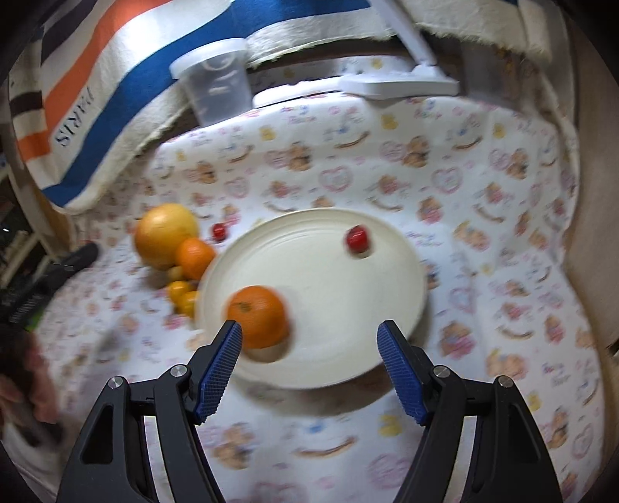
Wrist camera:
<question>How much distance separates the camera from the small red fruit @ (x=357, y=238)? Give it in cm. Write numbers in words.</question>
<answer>Twenty-two centimetres.</answer>
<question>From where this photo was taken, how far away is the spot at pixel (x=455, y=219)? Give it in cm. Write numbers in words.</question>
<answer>Twenty-four centimetres.</answer>
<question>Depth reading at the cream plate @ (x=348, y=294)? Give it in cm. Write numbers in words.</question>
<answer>Twenty centimetres.</answer>
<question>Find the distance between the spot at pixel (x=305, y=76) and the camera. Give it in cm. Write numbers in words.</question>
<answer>Twenty-seven centimetres.</answer>
